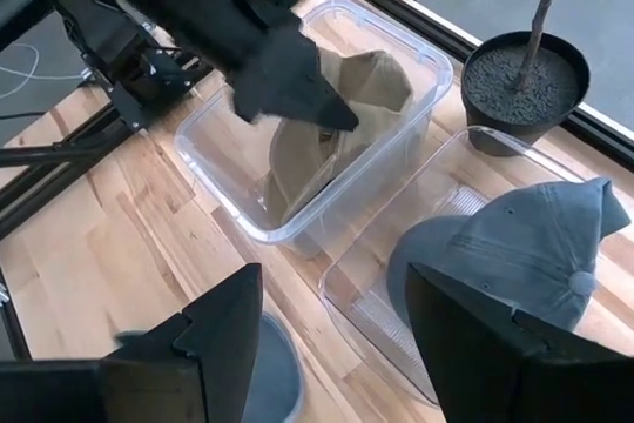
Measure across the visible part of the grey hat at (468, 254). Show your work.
Actual size ≈ 19.8 cm
Edges: (392, 254), (597, 254)
Size in pixels = 597 − 392 = 205 px
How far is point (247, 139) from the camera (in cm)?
57.0
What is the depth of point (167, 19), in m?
0.24
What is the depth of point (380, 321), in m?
0.43
